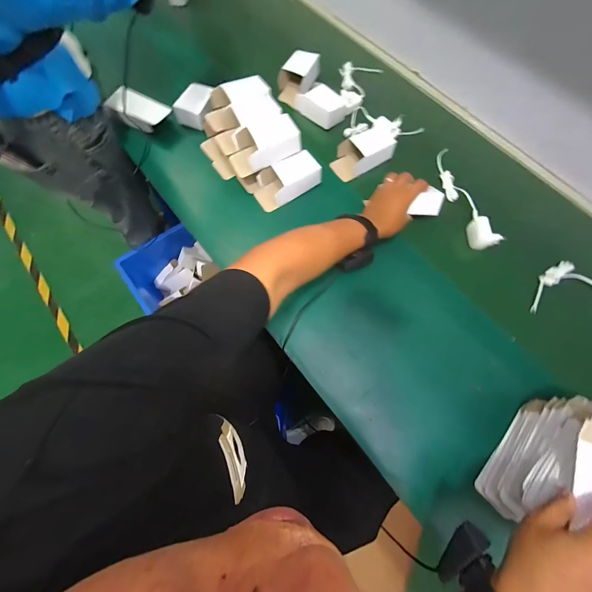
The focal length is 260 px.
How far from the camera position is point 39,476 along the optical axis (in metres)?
0.126

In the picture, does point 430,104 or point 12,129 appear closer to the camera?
point 12,129

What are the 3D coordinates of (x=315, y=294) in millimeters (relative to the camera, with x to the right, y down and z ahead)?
(39, -4, 501)

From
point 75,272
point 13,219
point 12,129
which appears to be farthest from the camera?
point 13,219

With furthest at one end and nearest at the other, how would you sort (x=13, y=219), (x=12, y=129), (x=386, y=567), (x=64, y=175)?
(x=13, y=219) > (x=386, y=567) > (x=64, y=175) > (x=12, y=129)

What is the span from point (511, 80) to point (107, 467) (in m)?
2.071

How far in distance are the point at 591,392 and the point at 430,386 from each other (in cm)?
39.5

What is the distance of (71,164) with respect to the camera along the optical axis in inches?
21.67

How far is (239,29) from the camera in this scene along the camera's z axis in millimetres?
1282

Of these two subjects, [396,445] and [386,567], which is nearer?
[396,445]

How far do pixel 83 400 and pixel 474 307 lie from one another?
0.556 m

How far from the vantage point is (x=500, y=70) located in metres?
1.334

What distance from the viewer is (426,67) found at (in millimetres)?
1538

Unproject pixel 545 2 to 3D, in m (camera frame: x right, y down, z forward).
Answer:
(1.072, -1.262, 1.099)

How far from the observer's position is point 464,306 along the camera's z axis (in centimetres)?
46.8

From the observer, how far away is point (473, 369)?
1.537 ft

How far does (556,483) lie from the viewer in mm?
316

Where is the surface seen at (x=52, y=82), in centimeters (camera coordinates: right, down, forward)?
(-43.6, -38.2, 45.8)

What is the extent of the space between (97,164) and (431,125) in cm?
96.5

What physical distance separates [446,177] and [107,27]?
98.3 centimetres

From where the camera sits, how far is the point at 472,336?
479 mm

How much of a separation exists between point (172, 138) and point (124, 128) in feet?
0.390

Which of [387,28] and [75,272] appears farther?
[387,28]
